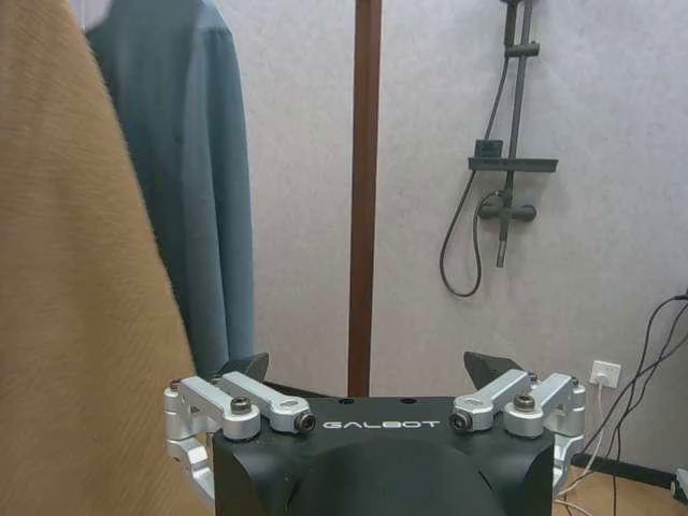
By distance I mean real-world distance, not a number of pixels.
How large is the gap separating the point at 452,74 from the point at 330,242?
2.443 feet

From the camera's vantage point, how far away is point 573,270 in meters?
1.287

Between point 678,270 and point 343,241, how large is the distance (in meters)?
1.087

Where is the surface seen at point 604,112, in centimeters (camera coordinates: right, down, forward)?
(82.5, -43.6, 118.0)

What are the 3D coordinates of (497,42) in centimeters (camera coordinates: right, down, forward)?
(52.4, -68.9, 125.2)

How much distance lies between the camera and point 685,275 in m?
1.178

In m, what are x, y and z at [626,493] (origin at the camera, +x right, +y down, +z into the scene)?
(0.964, 0.795, 1.283)

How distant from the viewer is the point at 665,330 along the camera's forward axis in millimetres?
1221

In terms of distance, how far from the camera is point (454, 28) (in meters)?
1.292

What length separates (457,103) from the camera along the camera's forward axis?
1.333 m

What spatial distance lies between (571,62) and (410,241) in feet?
2.492

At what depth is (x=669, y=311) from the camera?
3.961 feet

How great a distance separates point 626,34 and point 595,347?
975mm

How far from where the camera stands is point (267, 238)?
1.662 m

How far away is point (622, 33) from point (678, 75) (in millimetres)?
195

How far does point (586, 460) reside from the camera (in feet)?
4.471

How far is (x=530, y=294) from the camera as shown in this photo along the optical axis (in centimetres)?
134.8

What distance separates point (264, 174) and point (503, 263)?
0.987 meters
